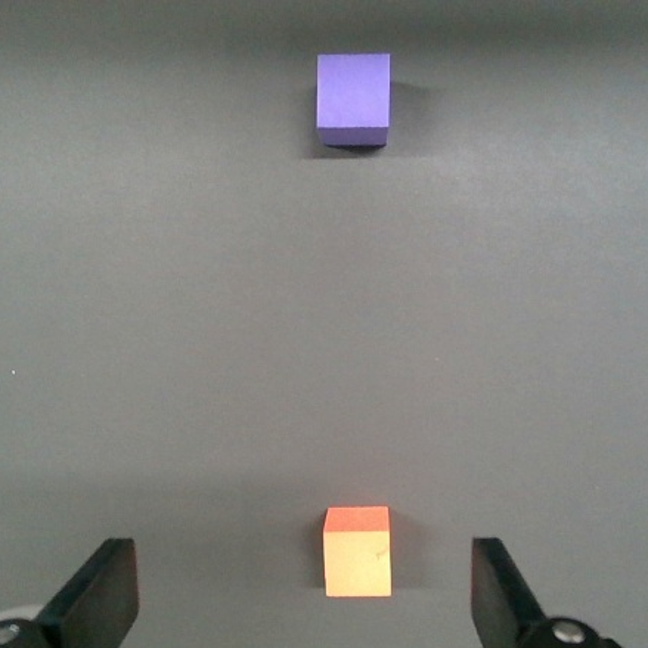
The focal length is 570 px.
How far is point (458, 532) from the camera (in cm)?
57.6
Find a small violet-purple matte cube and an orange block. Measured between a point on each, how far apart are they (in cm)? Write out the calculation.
Small violet-purple matte cube: pixel (353, 81), depth ≈ 48.0 cm
Orange block: pixel (357, 538), depth ≈ 52.3 cm
Difference across the image ≈ 39.8 cm
Depth difference = 52.3 - 48.0 = 4.3 cm
Total distance = √(difference across the image² + depth difference²) = √(39.8² + 4.3²) = 40.0 cm
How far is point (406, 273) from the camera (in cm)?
55.1
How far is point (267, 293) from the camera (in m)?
0.562
